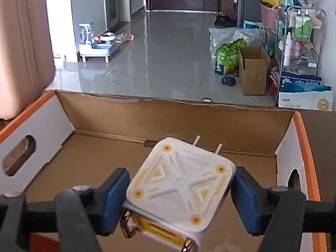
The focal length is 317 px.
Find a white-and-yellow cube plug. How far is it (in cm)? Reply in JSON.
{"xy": [180, 187], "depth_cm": 12.3}
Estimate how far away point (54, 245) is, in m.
0.202
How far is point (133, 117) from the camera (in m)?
0.412
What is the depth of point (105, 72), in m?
2.681
